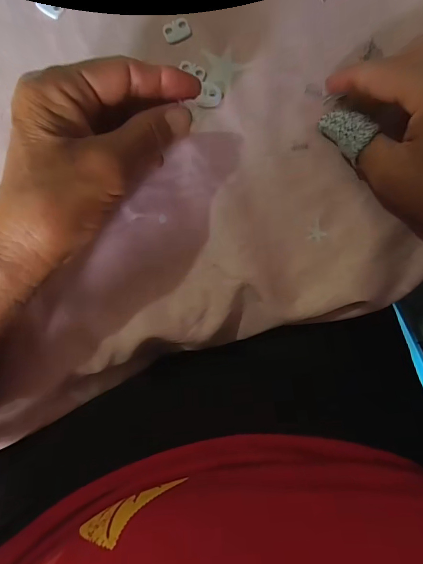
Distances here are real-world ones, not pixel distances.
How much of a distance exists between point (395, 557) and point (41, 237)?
19.6 cm

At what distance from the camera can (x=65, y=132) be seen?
17.2cm

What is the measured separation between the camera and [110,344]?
0.239 meters

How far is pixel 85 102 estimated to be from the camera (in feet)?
0.596

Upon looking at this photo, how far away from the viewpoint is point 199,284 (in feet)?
0.804

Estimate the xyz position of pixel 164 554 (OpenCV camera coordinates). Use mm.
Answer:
(-17, 102, 139)

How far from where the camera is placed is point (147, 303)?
24.3 cm

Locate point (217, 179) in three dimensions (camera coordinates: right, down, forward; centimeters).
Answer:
(0.4, -6.8, 25.0)

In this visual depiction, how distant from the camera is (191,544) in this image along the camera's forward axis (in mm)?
144

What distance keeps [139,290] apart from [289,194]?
12.0 centimetres

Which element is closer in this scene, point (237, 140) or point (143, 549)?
point (143, 549)

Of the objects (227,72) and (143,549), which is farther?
(227,72)

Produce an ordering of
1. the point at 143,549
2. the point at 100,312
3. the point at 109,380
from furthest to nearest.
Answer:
1. the point at 109,380
2. the point at 100,312
3. the point at 143,549

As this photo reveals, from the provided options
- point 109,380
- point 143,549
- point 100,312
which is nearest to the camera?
point 143,549

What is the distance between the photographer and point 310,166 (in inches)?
10.06

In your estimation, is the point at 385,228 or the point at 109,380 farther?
the point at 109,380

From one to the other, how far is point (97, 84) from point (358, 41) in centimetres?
19.2

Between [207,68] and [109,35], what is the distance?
2.88 inches

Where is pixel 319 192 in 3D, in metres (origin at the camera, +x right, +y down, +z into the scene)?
(0.074, -0.061, 0.255)

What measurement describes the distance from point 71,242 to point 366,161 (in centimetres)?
17.9

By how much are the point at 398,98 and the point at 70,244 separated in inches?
7.60

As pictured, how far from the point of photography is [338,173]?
0.836 feet

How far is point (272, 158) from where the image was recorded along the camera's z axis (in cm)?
25.5
